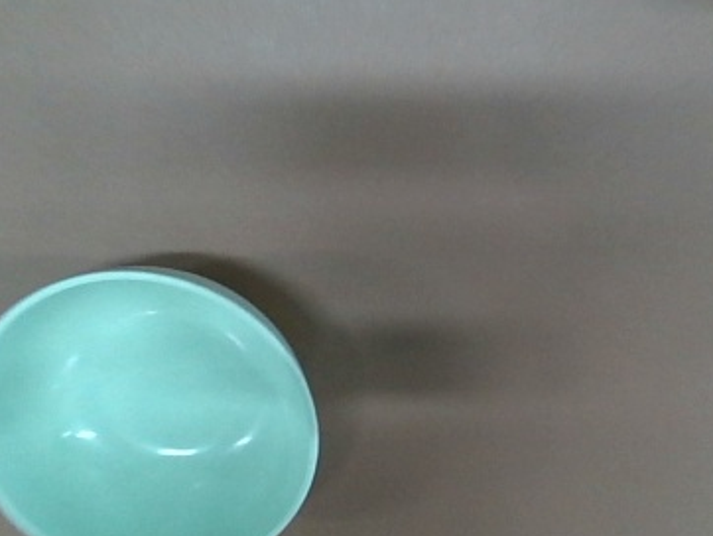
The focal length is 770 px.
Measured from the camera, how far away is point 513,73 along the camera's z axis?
0.31 meters

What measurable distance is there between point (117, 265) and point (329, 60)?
0.13 m

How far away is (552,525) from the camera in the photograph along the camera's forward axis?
1.193ft

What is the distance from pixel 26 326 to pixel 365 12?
178mm

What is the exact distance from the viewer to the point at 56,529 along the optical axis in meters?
0.32

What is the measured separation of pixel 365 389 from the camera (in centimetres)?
34.8

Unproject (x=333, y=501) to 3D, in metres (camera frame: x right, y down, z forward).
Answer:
(-0.011, 0.114, 0.366)

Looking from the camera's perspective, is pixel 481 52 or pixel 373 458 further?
pixel 373 458

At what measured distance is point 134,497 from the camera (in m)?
0.34

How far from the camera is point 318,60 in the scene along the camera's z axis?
0.31 m

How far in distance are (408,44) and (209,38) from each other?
77 millimetres

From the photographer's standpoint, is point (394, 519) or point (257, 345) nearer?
point (257, 345)

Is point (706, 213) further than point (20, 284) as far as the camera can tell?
No

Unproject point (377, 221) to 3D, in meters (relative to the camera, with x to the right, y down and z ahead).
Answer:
(0.009, -0.019, 0.325)

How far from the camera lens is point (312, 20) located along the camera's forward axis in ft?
1.00

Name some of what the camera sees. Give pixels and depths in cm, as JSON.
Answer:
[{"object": "green bowl", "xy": [138, 428], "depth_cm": 34.5}]

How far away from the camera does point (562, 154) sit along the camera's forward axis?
31.4 cm

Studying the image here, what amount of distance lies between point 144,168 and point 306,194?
0.07m
